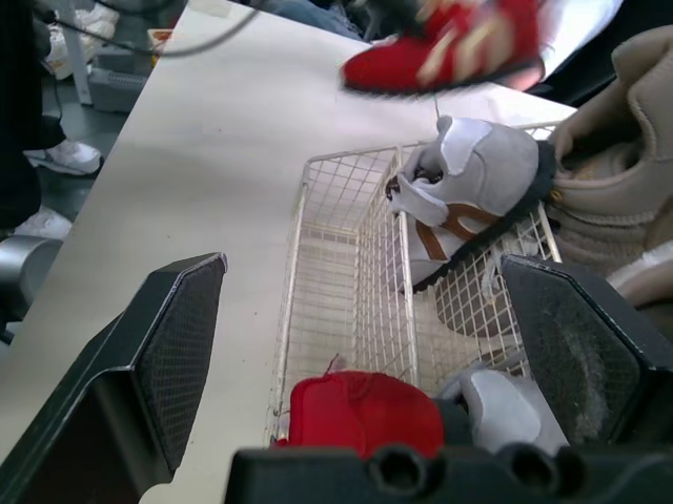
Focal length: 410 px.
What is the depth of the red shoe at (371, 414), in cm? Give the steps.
Physical span ~ 5.9 cm
Endpoints: (290, 404), (442, 424)
Apparent span = sqrt((442 - 290)**2 + (424 - 404)**2) = 153 px
Depth = focal length * physical span / apparent span = 410 * 5.9 / 153 = 15.8 cm
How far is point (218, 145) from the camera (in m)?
0.426
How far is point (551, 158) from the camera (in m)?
0.234
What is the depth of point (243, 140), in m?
0.438
